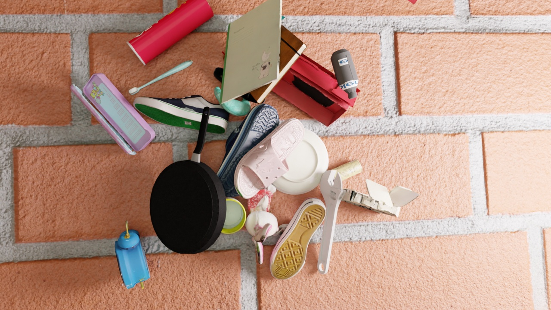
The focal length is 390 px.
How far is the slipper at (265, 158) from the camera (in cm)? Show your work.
Opposite edges: (235, 189), (303, 129)
Physical size parallel to the image plane ≈ 21.9 cm
Apparent size = √((303 − 235)² + (189 − 129)²) = 91 px
Distance = focal length × physical size / apparent size = 390 × 21.9 / 91 = 93.9 cm
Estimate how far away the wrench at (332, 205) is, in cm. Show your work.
Opposite edges: (331, 170), (327, 270)
Physical size parallel to the image plane ≈ 26.1 cm
Apparent size = √((331 − 327)² + (270 − 170)²) = 100 px
Distance = focal length × physical size / apparent size = 390 × 26.1 / 100 = 101.8 cm
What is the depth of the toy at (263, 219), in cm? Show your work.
Opposite edges: (257, 192), (262, 263)
Physical size parallel to the image plane ≈ 17.6 cm
Apparent size = √((262 − 257)² + (263 − 192)²) = 71 px
Distance = focal length × physical size / apparent size = 390 × 17.6 / 71 = 96.7 cm
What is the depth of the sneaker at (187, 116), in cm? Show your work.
Opposite edges: (133, 102), (228, 118)
Physical size parallel to the image plane ≈ 24.4 cm
Apparent size = √((228 − 133)² + (118 − 102)²) = 96 px
Distance = focal length × physical size / apparent size = 390 × 24.4 / 96 = 99.1 cm
